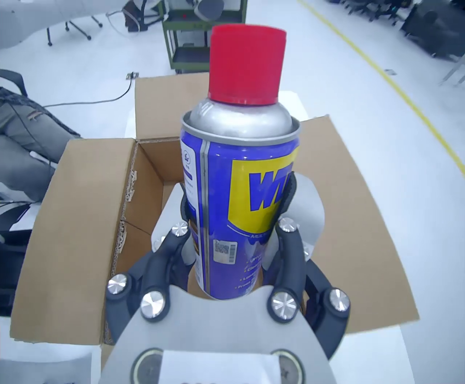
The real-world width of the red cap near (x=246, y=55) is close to 1.2 inches.
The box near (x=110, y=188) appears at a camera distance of 10.3 inches.
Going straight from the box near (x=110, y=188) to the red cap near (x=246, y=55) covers 10.9 inches.
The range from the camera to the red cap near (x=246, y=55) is 2.5 inches.
